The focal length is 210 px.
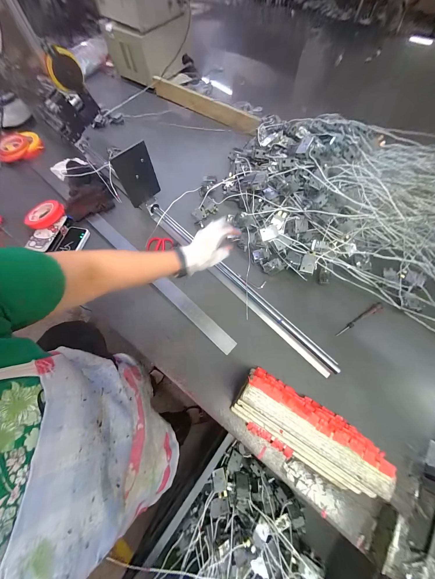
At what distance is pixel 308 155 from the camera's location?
53.3 cm

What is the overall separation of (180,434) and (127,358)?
53.4cm

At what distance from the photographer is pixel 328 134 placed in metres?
0.611

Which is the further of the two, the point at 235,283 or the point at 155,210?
the point at 155,210

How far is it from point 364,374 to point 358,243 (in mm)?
310

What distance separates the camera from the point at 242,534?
477mm

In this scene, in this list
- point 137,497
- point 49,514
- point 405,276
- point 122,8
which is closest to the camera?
point 49,514

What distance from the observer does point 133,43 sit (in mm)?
852

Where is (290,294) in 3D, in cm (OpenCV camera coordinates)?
(19.6, 1.5, 56.5)

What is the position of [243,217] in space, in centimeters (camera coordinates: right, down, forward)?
(6.9, -19.1, 55.1)

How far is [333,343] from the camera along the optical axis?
0.506m

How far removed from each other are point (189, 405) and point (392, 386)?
91.5cm

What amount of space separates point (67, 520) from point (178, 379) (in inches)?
11.33

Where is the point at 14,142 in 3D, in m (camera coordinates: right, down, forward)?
(-0.753, -0.548, 0.775)

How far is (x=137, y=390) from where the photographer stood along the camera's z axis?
433 mm

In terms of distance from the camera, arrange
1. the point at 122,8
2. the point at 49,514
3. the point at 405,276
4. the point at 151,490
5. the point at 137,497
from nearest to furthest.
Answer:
the point at 49,514 < the point at 137,497 < the point at 151,490 < the point at 405,276 < the point at 122,8

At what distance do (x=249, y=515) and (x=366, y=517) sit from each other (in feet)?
0.779

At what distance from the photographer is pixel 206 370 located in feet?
1.593

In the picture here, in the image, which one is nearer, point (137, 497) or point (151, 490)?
point (137, 497)

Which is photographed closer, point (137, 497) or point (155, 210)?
point (137, 497)

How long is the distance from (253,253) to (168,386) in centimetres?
93.6

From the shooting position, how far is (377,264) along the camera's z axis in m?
0.551

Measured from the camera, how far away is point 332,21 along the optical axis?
1523 mm
